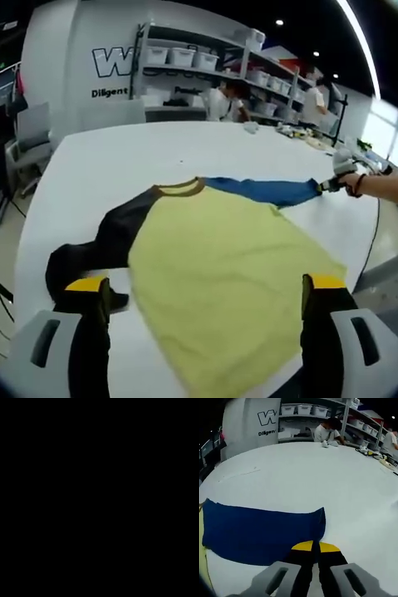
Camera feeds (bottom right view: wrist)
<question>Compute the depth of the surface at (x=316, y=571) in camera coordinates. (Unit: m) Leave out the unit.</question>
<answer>0.085</answer>
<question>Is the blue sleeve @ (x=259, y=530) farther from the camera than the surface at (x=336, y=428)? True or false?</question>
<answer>false</answer>
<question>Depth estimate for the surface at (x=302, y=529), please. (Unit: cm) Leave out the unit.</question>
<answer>12.9</answer>
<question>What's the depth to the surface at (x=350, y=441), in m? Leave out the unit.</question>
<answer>2.098</answer>
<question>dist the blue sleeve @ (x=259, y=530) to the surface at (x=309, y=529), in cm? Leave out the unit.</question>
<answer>8.4</answer>
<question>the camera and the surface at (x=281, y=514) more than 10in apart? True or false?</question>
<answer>false</answer>
